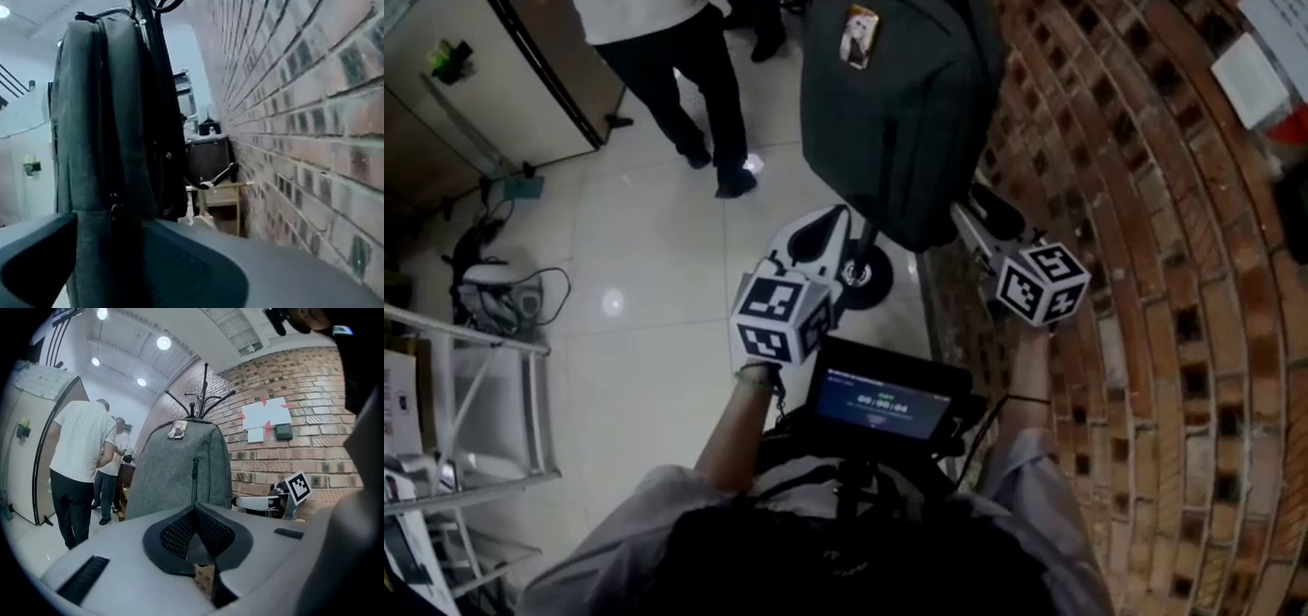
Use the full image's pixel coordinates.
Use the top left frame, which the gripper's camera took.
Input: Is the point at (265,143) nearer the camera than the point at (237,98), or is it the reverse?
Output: The point at (265,143).
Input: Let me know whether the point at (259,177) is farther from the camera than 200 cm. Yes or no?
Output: No.
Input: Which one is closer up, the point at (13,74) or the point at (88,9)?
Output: The point at (13,74).
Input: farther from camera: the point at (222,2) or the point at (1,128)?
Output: The point at (1,128).
